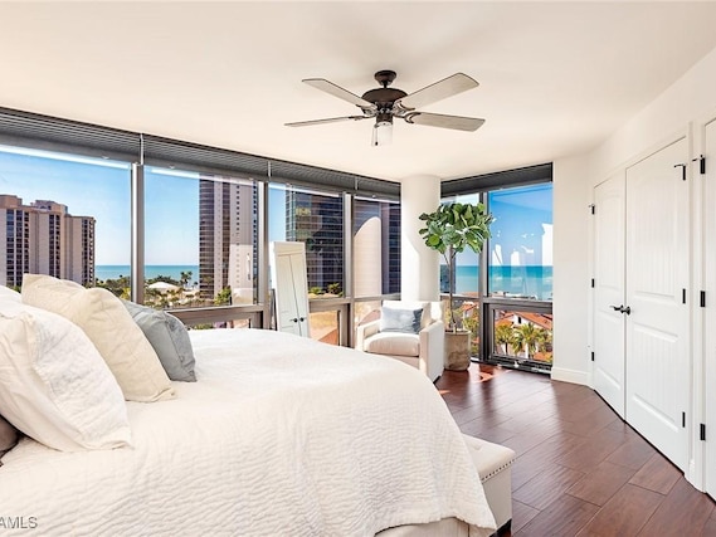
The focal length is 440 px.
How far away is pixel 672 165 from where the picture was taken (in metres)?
2.80

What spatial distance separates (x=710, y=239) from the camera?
7.81 ft

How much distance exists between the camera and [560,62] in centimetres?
246

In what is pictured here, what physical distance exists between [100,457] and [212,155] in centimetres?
353

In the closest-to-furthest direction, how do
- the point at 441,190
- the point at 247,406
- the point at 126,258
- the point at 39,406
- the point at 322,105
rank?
the point at 39,406 < the point at 247,406 < the point at 322,105 < the point at 126,258 < the point at 441,190

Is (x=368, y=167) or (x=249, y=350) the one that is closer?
(x=249, y=350)

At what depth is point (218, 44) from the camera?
2.24m

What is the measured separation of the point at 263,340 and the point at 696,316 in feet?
8.08

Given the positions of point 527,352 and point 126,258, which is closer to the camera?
point 126,258

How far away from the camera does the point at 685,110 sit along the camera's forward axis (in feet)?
8.69

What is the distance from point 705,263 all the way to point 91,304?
9.70 ft

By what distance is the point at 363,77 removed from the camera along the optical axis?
8.66 feet

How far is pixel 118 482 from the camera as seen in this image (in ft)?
3.43

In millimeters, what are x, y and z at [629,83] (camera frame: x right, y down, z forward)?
(1706, -1162, 2765)

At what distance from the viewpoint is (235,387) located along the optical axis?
160cm

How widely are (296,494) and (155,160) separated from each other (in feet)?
11.2

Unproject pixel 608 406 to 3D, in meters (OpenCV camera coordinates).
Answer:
(2.19, 1.21, 3.85)

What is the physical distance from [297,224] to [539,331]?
312 centimetres

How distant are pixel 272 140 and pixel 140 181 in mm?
1202

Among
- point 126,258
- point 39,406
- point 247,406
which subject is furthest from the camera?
point 126,258

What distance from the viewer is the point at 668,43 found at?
227 centimetres

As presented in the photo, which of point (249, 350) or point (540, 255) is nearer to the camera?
point (249, 350)

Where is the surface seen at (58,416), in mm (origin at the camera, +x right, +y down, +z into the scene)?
(-734, 364, 1060)
